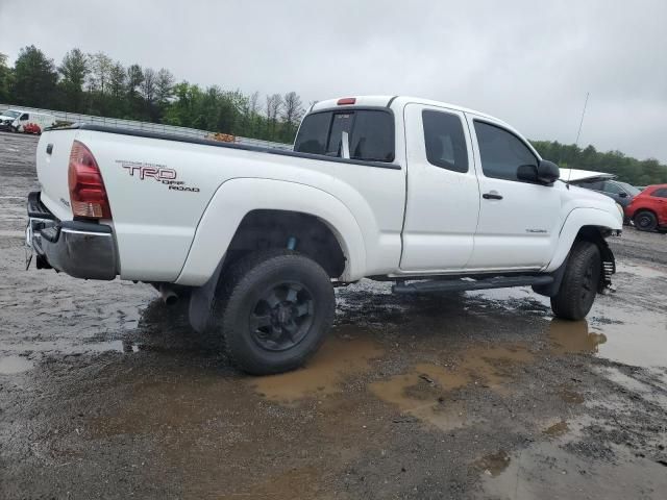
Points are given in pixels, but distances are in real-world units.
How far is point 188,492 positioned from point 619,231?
5.51 m

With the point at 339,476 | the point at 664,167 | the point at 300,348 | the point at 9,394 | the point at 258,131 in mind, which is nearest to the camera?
the point at 339,476

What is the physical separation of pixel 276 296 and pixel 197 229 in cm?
76

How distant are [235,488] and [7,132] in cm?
4147

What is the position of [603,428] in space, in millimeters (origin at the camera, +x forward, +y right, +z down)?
(3330, 1737, 1148)

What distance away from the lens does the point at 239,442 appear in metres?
2.78

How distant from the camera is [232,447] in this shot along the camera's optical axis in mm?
2727

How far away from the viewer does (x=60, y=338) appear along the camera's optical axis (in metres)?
3.90

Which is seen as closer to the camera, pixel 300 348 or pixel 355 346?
pixel 300 348

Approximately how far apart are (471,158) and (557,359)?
6.27ft

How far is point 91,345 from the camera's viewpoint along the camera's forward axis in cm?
384

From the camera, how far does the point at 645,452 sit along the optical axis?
3.08 metres

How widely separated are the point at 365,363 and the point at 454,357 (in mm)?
824

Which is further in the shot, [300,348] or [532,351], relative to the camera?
[532,351]

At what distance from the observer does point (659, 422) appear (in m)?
3.50

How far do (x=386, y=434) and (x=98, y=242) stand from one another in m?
1.95

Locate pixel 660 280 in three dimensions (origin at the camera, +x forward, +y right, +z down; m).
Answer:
(9.00, 5.67, 0.53)

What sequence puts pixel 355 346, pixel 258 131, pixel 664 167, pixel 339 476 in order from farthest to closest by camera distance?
1. pixel 258 131
2. pixel 664 167
3. pixel 355 346
4. pixel 339 476

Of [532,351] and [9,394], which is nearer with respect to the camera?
[9,394]

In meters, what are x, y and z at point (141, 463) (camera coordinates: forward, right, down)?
(2.52, -0.93, 1.04)

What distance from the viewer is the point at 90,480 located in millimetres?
2352

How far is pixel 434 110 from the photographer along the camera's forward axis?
172 inches

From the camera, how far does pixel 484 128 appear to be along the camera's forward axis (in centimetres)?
478
